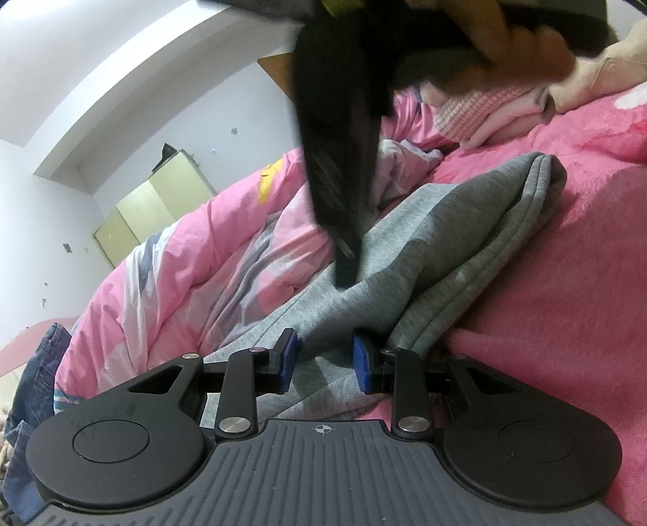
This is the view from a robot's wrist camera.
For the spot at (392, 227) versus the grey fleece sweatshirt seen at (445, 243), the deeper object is the spot at (392, 227).
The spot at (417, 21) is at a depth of 0.077 m.
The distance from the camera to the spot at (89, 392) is 0.409 m.
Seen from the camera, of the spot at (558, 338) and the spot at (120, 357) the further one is the spot at (120, 357).
